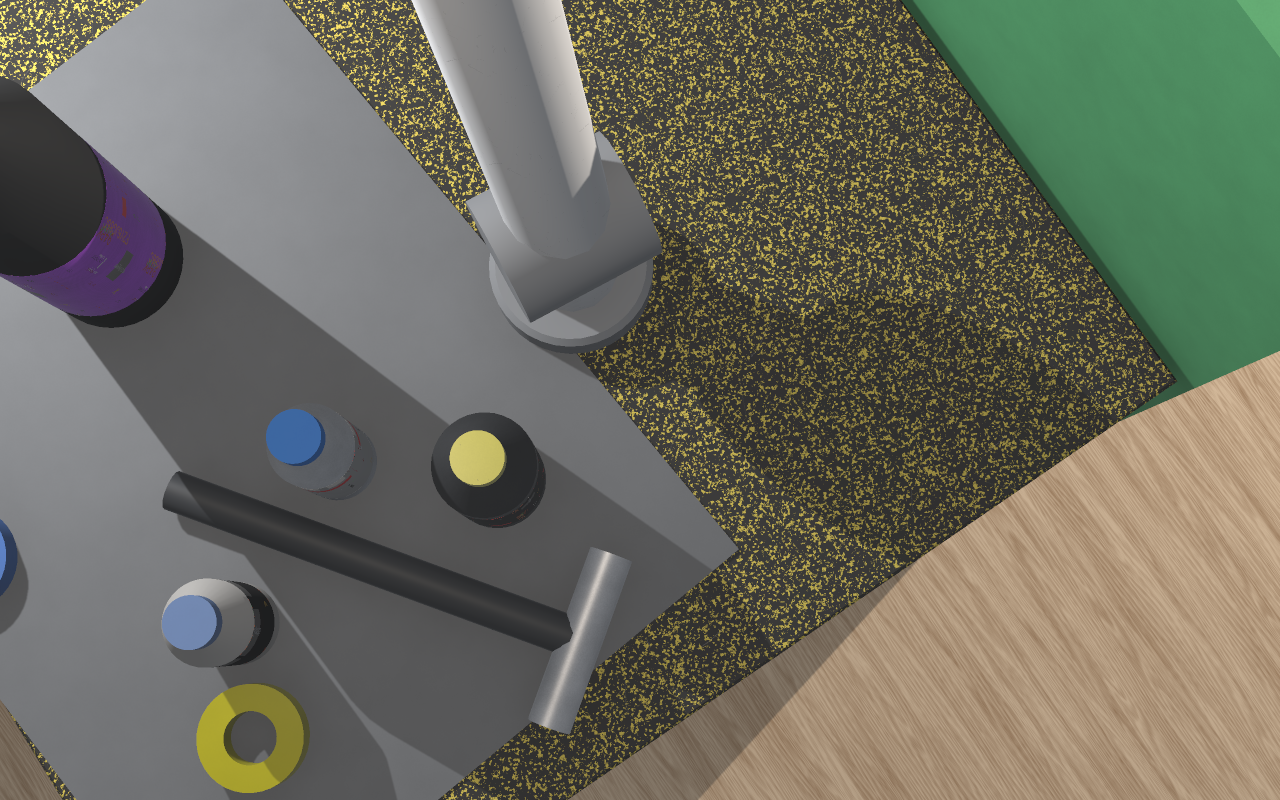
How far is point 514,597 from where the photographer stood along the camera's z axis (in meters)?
1.02

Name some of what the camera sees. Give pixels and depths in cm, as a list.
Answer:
- bottle [488, 470]: 91.6 cm

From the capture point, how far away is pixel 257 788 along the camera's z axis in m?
1.00

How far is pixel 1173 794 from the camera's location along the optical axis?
5.488 ft

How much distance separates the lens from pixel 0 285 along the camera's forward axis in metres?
1.07

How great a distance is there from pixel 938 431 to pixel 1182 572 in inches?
29.83

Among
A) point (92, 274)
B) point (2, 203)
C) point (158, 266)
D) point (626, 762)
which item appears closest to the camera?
point (2, 203)

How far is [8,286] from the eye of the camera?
3.496 ft

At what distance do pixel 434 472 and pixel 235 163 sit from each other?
0.883 feet

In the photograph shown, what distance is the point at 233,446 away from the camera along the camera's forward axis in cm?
105.2

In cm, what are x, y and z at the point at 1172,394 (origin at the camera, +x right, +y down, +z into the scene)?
(35.0, -0.4, 110.8)

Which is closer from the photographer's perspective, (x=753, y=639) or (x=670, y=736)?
(x=753, y=639)

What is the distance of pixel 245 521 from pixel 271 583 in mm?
46

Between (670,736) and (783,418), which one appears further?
(670,736)

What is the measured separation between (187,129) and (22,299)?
149mm

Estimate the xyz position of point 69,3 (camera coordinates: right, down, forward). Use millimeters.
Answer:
(-370, -257, 1093)

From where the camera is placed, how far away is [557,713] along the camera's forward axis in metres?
1.00

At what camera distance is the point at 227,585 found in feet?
3.15
